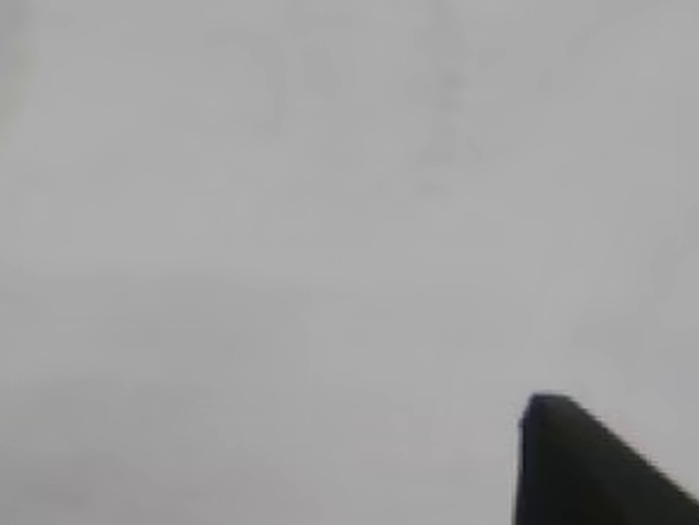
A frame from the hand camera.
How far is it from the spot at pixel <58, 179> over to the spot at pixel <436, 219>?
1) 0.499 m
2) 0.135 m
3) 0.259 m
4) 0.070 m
2) 0.135 m
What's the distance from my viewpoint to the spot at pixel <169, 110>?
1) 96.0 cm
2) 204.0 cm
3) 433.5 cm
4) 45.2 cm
4) 45.2 cm
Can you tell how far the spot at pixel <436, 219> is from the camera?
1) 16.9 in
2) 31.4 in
1) 16.9 in
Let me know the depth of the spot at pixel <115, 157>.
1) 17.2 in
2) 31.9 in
1) 17.2 in
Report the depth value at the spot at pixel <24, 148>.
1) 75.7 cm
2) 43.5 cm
2) 43.5 cm
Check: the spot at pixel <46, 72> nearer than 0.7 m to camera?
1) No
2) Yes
2) Yes
